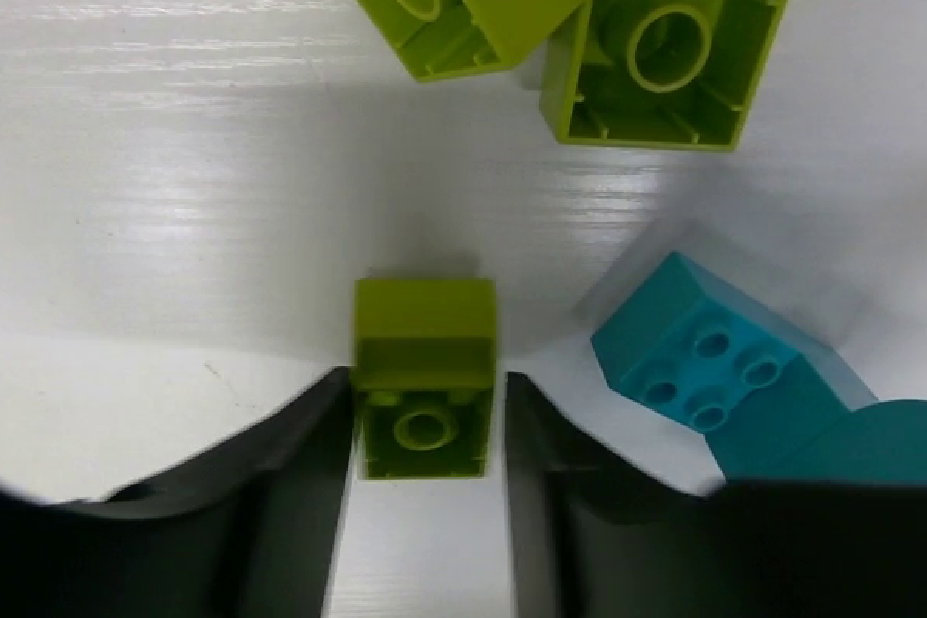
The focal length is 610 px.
Input: If the image is read out row by row starting from the top, is the cyan lego located at 688,348 reached before the green brick located at 654,67?
Output: no
Input: To tow the cyan lego located at 688,348 toward the nearer side edge of the picture, do you pull it right?
Output: yes
Input: If a level laser beam moves upward across the image from its bottom, which of the cyan lego located at 688,348 or the green brick located at 654,67 does it cross first?
Output: the cyan lego
Input: Which way should I slide the picture under the crop box to centre the cyan lego located at 688,348, left or right?
Output: left
